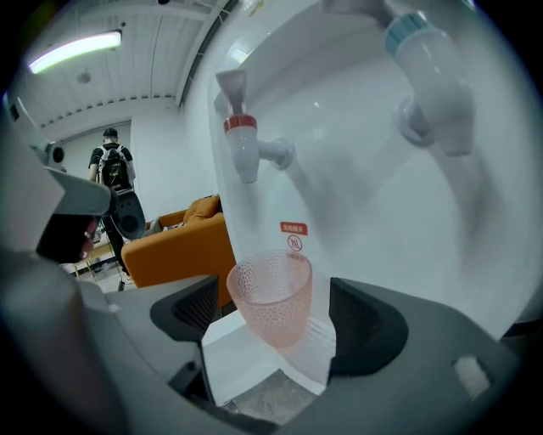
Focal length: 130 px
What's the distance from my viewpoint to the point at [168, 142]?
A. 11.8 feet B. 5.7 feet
B
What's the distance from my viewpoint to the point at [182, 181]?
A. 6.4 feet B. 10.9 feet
A
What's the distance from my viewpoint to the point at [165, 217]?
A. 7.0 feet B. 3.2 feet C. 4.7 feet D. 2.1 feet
C
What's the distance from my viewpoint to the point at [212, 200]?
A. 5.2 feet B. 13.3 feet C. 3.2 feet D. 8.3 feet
C
